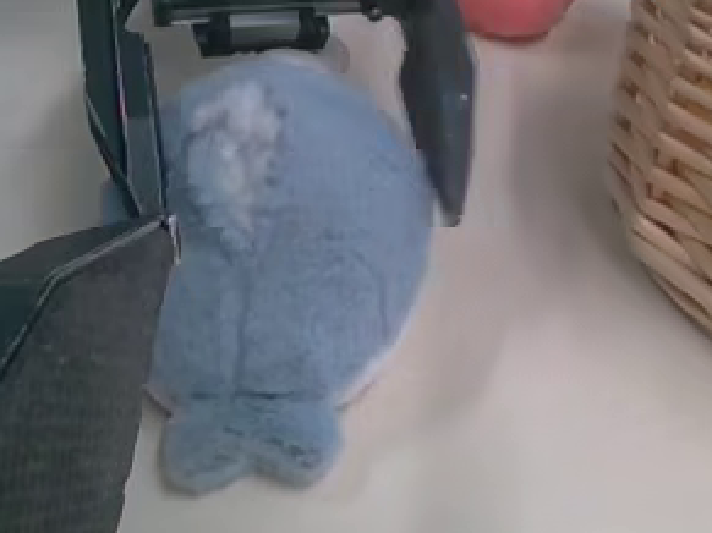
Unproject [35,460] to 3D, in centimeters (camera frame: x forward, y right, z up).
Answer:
(7.1, -2.2, -1.3)

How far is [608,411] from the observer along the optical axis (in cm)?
24.1

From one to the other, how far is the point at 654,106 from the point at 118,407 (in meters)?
0.193

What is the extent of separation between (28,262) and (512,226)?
0.224m

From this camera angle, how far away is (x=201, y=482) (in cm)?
22.0

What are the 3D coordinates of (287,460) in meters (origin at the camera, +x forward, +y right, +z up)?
(0.223, -0.015, -0.043)

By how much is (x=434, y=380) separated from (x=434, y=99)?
0.070m

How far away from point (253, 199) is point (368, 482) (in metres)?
0.069

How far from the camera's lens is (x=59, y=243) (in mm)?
87

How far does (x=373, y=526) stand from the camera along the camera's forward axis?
217mm

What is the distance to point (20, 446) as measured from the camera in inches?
2.71

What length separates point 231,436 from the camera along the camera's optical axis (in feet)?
0.733

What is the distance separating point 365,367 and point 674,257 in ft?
0.299

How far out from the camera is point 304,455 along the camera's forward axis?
22.3 centimetres

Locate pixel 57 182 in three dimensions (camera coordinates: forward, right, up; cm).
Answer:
(29.6, -8.8, 2.6)

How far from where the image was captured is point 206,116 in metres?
0.209

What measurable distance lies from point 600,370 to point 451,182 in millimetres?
64

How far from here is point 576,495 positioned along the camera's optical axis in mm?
224
